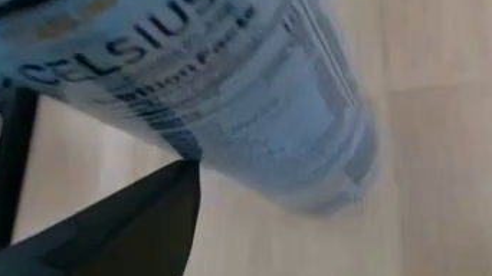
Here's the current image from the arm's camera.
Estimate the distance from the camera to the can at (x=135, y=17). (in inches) 2.5 inches.
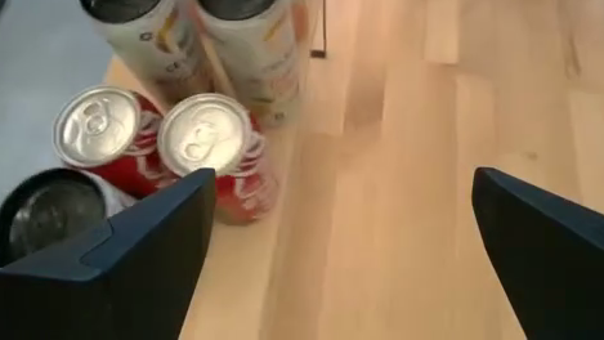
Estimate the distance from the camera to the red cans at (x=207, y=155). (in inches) 9.3 inches.
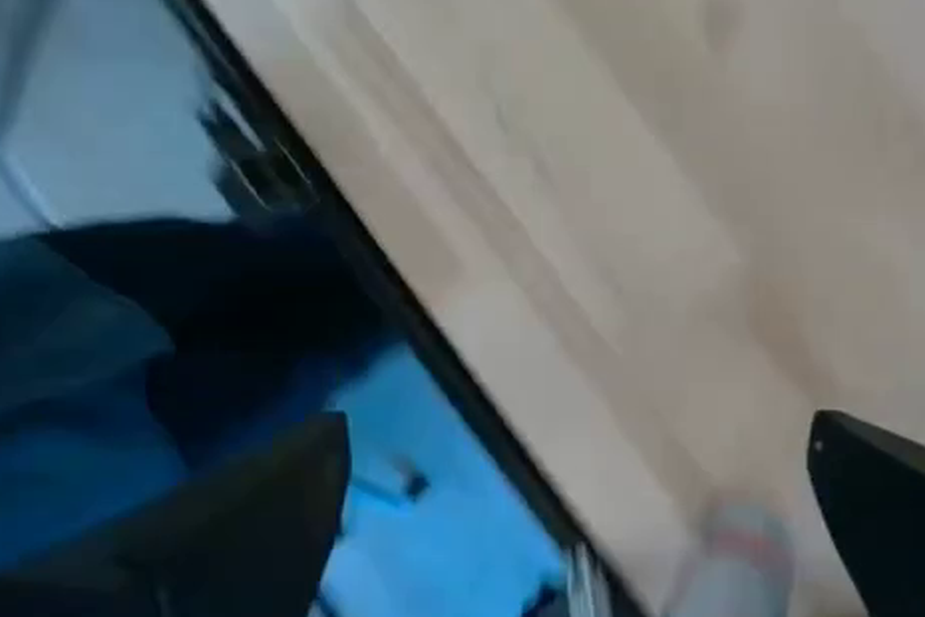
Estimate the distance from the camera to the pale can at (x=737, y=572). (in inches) 12.9 inches.
